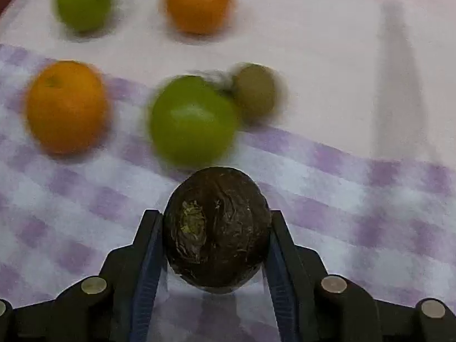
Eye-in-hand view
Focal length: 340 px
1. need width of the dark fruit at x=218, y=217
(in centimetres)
3.4 cm
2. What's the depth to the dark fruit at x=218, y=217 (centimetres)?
10.2 cm
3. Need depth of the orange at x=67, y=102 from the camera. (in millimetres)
127 mm
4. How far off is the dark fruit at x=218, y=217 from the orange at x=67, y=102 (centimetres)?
7.4 cm
